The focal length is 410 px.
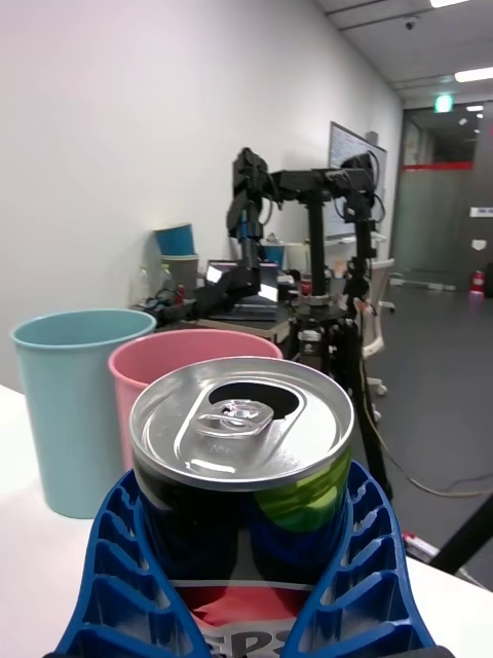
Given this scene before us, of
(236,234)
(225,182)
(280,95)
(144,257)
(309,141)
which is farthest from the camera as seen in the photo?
(309,141)

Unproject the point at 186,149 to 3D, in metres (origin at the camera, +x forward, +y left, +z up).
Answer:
(2.191, 0.307, 0.998)

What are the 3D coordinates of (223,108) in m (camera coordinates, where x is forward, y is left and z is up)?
(2.406, 0.116, 1.347)

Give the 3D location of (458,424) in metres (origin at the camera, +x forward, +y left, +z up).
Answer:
(2.385, -1.291, -0.550)

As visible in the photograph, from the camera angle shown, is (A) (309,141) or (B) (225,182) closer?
(B) (225,182)

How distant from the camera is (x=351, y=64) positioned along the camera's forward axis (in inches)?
159.76

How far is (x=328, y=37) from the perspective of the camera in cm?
349.8

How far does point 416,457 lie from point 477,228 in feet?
17.123

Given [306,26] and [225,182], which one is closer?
[225,182]

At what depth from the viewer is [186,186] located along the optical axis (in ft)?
7.341

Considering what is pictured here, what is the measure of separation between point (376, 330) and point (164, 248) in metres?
1.412

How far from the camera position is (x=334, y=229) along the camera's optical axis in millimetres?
3523

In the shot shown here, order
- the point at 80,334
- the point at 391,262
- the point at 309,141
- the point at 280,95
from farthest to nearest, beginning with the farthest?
the point at 309,141, the point at 280,95, the point at 391,262, the point at 80,334

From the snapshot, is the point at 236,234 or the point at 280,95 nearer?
the point at 236,234

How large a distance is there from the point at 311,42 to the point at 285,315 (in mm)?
2682

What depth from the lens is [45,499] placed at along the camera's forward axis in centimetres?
50.4

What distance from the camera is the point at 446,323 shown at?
4.558 meters

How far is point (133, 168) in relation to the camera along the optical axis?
1.902 m

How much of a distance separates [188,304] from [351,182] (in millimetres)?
397

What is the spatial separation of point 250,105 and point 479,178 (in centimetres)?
474.1

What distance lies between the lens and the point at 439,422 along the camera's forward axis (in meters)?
2.410

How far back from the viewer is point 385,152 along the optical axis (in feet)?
14.938

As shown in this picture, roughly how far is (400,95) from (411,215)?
70.28 inches
